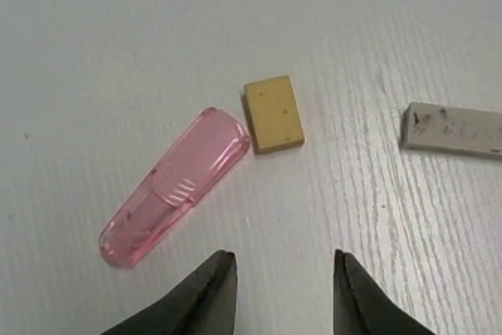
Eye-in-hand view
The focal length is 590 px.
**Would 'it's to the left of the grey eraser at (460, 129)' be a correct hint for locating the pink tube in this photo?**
yes

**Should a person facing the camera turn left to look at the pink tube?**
no

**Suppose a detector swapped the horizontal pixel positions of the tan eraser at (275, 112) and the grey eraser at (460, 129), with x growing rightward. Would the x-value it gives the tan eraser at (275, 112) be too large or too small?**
too large

